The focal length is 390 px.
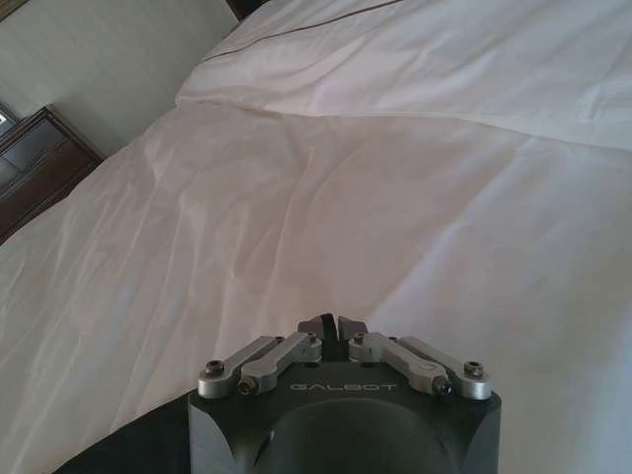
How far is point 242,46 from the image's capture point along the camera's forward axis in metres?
0.90

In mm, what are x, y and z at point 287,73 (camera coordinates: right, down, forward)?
(-44, -302, 699)

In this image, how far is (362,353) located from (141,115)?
334.8 centimetres

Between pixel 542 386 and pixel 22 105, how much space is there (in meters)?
3.42

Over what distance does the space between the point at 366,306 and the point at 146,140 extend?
1096mm

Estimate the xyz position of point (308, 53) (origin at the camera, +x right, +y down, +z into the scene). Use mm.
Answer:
(-6, -303, 627)

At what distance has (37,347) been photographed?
553 millimetres

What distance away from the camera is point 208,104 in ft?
3.48

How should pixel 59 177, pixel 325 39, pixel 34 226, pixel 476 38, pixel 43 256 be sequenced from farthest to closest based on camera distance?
pixel 59 177
pixel 34 226
pixel 43 256
pixel 325 39
pixel 476 38

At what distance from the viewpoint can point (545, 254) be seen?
247 mm

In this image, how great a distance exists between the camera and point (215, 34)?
10.172 ft

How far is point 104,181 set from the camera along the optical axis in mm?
1065

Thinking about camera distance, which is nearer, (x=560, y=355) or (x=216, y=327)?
(x=560, y=355)

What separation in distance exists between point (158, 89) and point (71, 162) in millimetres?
924

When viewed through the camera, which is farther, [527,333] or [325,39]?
[325,39]

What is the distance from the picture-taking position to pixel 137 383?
0.38 m

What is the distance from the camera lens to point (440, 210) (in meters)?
0.32

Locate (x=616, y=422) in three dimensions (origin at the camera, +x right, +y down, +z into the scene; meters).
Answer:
(0.140, 0.084, 0.177)

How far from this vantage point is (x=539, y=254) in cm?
25.0

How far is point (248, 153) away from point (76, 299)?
35.3cm

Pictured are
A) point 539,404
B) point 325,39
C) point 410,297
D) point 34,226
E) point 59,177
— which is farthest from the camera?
point 59,177

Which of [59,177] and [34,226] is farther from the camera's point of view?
[59,177]

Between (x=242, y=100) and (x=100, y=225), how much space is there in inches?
16.23
